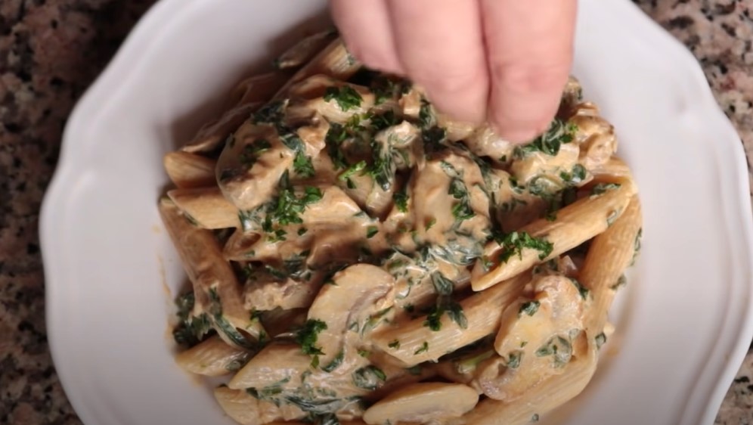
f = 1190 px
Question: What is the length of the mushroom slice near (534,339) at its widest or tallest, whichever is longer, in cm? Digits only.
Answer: 3.9

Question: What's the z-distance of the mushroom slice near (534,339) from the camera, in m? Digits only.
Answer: 0.324

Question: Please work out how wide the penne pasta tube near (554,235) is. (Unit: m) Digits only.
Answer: 0.011

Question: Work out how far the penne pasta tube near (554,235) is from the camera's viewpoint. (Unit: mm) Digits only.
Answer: 329

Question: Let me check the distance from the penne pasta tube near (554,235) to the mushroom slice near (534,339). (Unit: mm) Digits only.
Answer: 29

